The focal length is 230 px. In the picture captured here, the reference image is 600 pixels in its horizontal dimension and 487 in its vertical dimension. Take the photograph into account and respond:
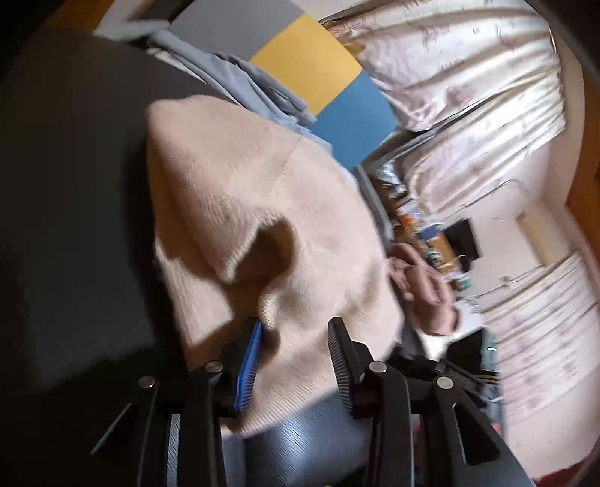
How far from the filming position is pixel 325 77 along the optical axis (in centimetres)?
73.2

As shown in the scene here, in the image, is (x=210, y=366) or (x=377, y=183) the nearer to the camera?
(x=210, y=366)

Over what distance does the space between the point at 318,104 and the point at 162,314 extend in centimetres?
100.7

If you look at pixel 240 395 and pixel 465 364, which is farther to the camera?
pixel 465 364

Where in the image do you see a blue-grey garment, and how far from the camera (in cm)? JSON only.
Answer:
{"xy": [240, 75], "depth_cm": 55.5}

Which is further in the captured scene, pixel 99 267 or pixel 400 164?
pixel 400 164

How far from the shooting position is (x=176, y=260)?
0.382 ft

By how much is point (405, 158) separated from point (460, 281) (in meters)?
2.041

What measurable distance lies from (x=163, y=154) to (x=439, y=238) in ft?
8.551

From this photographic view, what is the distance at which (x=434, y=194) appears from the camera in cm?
155.9

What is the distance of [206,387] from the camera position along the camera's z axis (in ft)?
0.212

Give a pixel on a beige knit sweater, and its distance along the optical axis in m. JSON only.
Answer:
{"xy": [243, 210], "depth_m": 0.114}

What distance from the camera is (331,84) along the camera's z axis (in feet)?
2.494

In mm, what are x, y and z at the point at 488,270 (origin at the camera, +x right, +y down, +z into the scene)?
(2490, 110, 2209)

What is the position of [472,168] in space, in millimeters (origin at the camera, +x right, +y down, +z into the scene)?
(1402, -733, 1316)

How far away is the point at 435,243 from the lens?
7.097 ft

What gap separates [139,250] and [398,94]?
1.372 metres

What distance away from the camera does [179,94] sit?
23.9 cm

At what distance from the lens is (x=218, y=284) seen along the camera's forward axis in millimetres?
122
